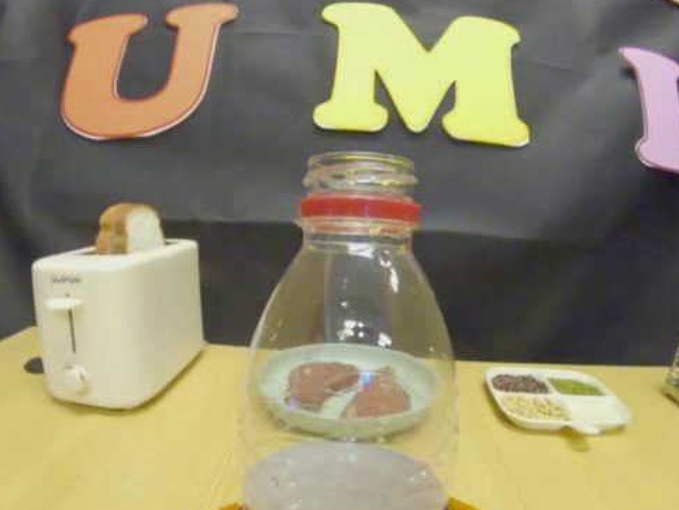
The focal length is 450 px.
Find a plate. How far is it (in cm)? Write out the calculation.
Location: (364, 357)
Endpoints: (258, 391), (434, 391)
Size in the image = 434 - 258 = 176 px
Physical size: about 4.0 cm
Distance from the camera = focal length * physical size / size in the image = 450 * 4.0 / 176 = 10.2 cm
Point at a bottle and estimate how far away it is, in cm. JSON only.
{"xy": [345, 427], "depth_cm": 9.7}
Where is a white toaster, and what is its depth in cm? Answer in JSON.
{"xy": [120, 328], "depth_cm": 39.6}
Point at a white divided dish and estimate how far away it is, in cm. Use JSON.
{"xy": [596, 410], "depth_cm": 42.5}
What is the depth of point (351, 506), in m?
0.10
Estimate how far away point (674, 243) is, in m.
0.66
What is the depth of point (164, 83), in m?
0.61
